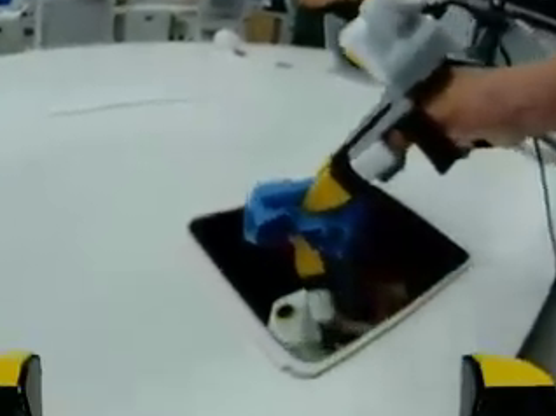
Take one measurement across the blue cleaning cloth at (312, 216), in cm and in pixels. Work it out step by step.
Physical size ≈ 10.3 cm
Opposite edges: (245, 204), (360, 226)
Size in pixels = √((360 - 245)² + (226 - 204)²) = 117 px
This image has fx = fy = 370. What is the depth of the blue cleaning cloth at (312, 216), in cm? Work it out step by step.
Distance = focal length × physical size / size in pixels = 370 × 10.3 / 117 = 32.6 cm
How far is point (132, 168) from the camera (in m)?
0.386
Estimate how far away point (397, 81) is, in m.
0.236
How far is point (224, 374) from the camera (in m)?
0.195
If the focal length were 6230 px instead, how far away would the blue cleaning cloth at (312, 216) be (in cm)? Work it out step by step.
Distance = focal length × physical size / size in pixels = 6230 × 10.3 / 117 = 548.5 cm
